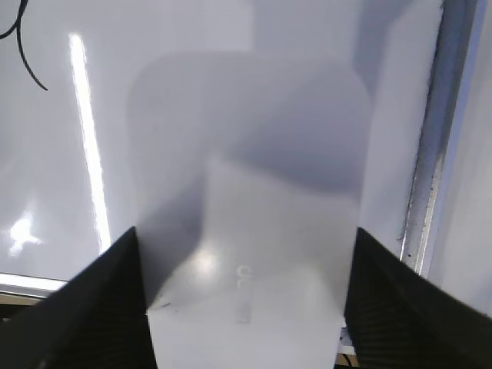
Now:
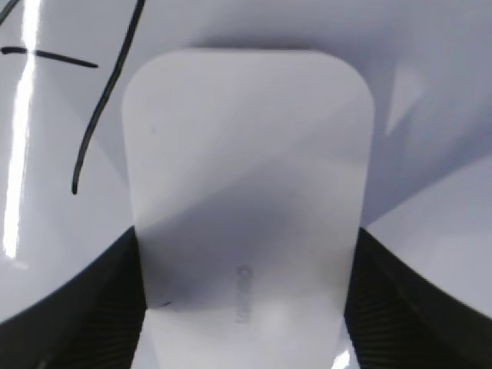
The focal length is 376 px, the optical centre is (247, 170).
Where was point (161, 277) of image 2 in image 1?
moved
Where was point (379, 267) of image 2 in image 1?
on the gripper
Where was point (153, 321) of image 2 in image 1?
moved
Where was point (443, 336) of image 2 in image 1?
on the gripper
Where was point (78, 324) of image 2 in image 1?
on the gripper
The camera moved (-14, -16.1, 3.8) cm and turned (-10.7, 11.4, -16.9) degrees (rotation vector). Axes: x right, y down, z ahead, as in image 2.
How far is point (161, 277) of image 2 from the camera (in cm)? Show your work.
In image 1: it moved, so can't triangulate
Depth ≈ 11.0 cm
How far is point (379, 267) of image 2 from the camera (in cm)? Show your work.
In image 1: it moves with the camera, so can't triangulate
Depth ≈ 9.1 cm
